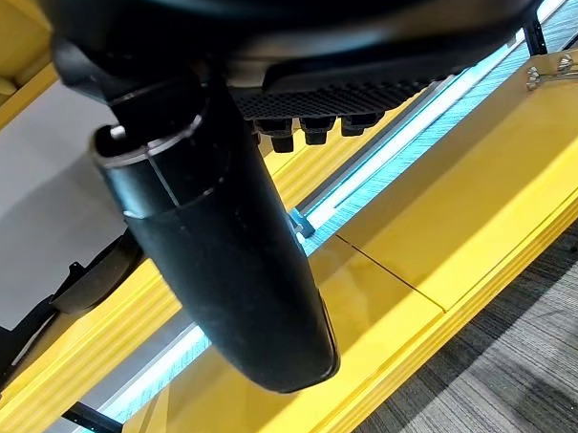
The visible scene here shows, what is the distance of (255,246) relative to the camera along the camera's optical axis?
0.197 ft

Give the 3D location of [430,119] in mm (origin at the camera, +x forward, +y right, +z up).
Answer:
(1265, 608, 417)

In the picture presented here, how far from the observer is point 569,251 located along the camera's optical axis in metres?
0.623

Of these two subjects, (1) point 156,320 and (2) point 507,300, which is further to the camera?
(2) point 507,300

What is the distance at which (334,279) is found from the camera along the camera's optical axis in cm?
69.1

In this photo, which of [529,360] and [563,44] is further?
[563,44]

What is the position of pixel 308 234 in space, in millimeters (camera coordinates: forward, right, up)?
(1247, 80, -78)

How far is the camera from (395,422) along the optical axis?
0.604 metres

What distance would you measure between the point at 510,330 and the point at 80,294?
2.499 feet

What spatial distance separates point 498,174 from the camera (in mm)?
588

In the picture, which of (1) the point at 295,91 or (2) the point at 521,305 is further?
(2) the point at 521,305

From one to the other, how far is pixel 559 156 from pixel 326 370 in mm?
644

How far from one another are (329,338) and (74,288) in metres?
0.410

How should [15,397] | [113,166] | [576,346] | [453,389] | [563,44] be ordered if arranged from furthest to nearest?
[563,44], [453,389], [576,346], [15,397], [113,166]

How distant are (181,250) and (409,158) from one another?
4.000ft

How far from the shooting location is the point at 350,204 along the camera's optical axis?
47.36 inches

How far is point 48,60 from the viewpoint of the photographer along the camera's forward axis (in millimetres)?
570

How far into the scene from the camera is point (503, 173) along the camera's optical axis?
58.3cm

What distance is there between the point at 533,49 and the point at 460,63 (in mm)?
1104

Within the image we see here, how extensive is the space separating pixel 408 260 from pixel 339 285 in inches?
6.45

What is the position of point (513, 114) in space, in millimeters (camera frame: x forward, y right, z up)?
(707, 541, 247)

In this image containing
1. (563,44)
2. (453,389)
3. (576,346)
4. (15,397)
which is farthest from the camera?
(563,44)

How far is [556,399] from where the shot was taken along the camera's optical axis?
1.504ft
